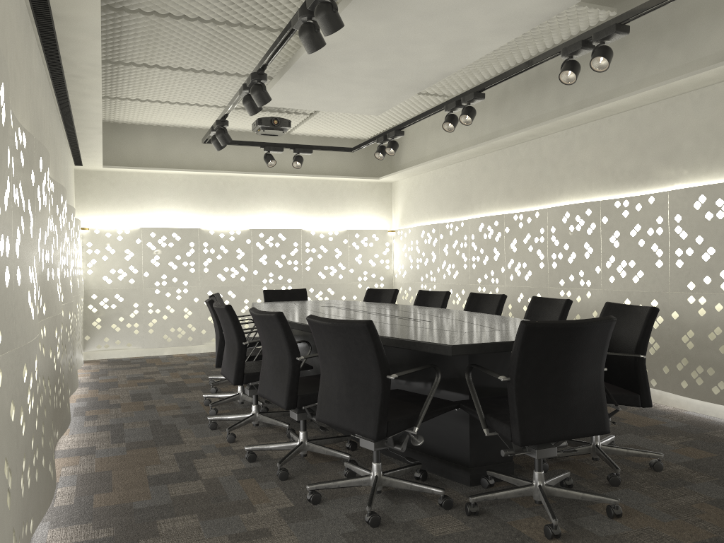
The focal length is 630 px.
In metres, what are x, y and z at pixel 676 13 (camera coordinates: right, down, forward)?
(2.02, -1.66, 4.04)

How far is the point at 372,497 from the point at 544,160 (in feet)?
12.2

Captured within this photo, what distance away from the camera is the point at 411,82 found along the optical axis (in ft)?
13.5

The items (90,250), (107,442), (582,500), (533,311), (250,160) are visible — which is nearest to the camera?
(582,500)

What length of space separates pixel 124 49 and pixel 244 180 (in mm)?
2993

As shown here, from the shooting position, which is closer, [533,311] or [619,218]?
[533,311]

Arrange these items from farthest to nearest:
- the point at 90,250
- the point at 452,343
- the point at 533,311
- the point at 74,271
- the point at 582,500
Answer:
the point at 90,250
the point at 74,271
the point at 533,311
the point at 582,500
the point at 452,343

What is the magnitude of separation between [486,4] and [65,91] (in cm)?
249

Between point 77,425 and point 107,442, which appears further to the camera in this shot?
point 77,425

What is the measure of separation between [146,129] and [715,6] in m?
5.48

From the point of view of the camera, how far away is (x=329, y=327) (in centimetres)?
243

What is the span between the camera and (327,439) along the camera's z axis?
3.15 m

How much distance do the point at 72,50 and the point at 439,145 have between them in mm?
4475

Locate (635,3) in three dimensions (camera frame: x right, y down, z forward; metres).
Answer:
(1.82, -1.78, 4.16)

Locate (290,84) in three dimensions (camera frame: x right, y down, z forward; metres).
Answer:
(-0.47, -1.23, 4.11)

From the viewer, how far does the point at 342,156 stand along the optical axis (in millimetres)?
7781

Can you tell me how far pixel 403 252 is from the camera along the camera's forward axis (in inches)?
300

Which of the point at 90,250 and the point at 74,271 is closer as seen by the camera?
the point at 74,271

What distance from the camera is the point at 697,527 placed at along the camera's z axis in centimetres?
224

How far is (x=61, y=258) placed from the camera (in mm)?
3470

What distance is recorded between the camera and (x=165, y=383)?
17.2ft

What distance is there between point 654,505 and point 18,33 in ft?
9.77

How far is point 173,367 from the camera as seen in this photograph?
6103 mm
